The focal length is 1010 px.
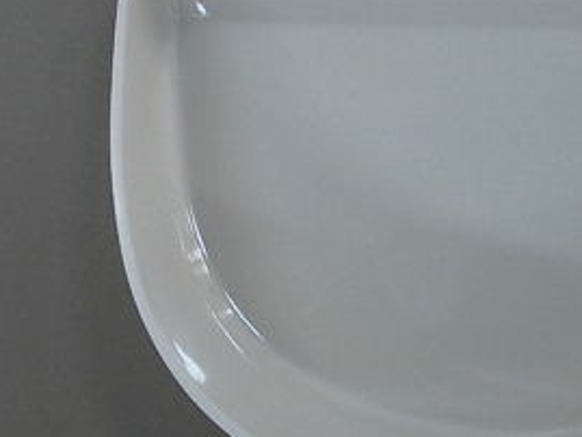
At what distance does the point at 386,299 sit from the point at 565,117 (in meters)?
0.078

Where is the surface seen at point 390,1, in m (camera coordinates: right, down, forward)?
(0.031, -0.068, 0.313)

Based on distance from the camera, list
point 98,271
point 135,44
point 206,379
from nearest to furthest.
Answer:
point 206,379
point 135,44
point 98,271

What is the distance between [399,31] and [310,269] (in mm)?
80

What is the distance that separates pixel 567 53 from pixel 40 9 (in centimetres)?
17.0

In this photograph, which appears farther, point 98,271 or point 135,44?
point 98,271

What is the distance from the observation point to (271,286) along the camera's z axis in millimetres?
317

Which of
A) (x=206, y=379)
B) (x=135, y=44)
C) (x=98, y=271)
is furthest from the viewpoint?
(x=98, y=271)

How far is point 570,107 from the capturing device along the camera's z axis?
0.309 m

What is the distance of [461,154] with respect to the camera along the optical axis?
0.312 m

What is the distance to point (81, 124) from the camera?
32.6 cm

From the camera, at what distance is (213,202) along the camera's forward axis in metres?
0.319

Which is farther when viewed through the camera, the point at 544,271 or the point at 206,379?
the point at 544,271

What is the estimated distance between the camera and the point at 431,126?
1.029 ft

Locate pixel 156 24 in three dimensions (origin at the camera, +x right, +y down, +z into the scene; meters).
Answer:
(-0.042, -0.061, 0.312)

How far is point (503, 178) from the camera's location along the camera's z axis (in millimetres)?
311

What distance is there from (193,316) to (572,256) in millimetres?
116

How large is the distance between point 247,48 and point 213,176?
42mm

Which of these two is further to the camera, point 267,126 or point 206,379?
point 267,126

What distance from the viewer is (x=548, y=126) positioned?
1.017ft

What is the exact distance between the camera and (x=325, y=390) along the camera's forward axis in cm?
31.3

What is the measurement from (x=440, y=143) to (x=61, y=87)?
124 millimetres

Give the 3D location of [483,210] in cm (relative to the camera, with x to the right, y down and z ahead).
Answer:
(5.9, -0.2, 31.1)
